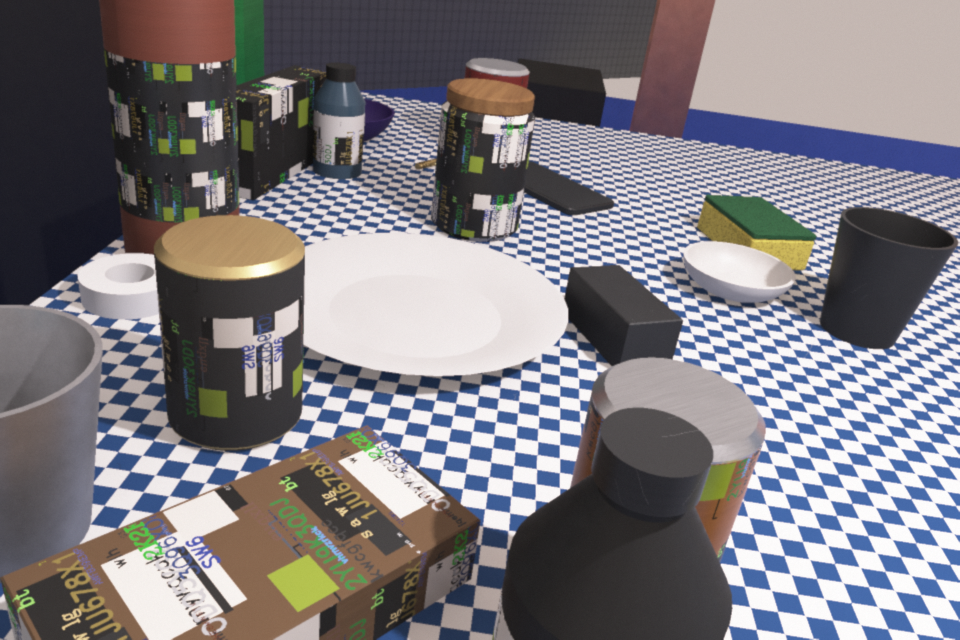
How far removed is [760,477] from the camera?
1.518 ft

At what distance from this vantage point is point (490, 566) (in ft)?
1.232

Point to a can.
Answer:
[231,329]

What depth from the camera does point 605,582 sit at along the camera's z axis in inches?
8.09

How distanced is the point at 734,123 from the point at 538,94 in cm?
206.2

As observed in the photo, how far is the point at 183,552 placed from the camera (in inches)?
12.25

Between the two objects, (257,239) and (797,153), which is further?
(797,153)

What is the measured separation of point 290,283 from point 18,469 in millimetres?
146

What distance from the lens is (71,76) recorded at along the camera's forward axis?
106.6 centimetres

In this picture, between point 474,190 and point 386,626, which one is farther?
point 474,190

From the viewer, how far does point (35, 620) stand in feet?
0.906

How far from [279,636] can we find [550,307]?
349 mm

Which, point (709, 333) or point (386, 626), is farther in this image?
point (709, 333)

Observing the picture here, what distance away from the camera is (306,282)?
1.919 feet

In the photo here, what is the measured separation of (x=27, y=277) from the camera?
1.035 m

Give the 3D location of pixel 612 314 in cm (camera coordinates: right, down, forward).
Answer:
(9.2, -0.4, 54.7)

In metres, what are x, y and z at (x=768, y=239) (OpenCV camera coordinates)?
(0.268, -0.075, 0.730)

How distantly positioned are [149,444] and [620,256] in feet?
1.498
